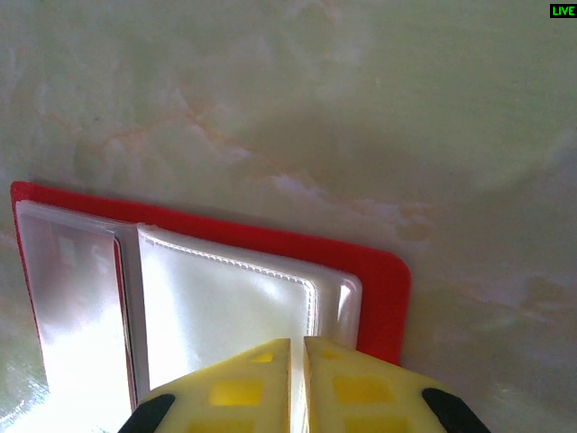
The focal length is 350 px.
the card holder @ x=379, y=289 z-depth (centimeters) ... 8.7
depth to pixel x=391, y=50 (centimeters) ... 7.5
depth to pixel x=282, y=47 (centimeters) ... 8.5
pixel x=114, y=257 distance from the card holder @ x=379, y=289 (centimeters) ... 8.7
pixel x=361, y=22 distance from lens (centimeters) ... 7.6
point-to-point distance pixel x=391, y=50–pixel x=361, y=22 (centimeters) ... 0.9
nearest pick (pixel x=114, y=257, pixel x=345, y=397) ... pixel x=345, y=397
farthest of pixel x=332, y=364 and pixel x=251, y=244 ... pixel x=251, y=244
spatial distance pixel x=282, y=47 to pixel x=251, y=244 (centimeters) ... 5.2
